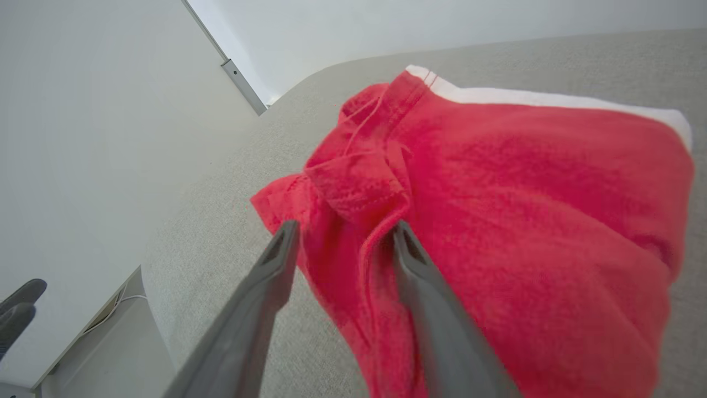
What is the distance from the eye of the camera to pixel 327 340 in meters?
0.140

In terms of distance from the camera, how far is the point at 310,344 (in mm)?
142

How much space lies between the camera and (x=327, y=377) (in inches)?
5.10

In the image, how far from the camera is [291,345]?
147mm

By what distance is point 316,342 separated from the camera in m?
0.141

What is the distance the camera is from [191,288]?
21.6 cm

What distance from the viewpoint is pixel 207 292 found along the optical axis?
8.05 inches
